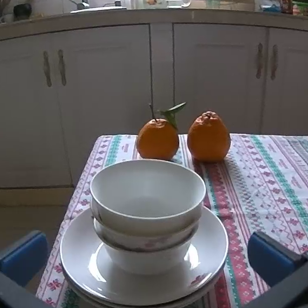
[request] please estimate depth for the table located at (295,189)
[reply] Looking through the camera, the table located at (295,189) is about 0.486 metres away.
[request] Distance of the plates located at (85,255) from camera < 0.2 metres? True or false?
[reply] False
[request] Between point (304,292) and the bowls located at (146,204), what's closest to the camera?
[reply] Of point (304,292) and the bowls located at (146,204), nearest the camera position is point (304,292).
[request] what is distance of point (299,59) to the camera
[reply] Along the camera's viewing axis, point (299,59) is 1.138 metres out.
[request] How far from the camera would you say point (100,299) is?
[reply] From the look of it, point (100,299) is 0.263 metres from the camera.
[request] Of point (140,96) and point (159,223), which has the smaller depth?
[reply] Depth-wise, of point (140,96) and point (159,223), the nearer is point (159,223).
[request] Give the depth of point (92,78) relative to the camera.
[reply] Point (92,78) appears at a camera distance of 1.151 metres.
